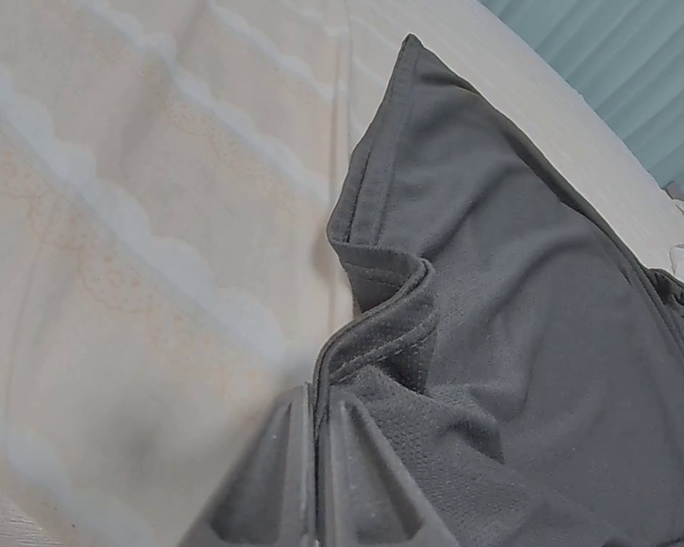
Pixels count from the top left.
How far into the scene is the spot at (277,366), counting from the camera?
12.8 cm

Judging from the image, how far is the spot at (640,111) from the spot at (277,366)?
184.0 cm

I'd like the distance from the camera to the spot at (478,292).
18.3 cm

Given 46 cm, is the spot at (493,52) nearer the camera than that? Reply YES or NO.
NO

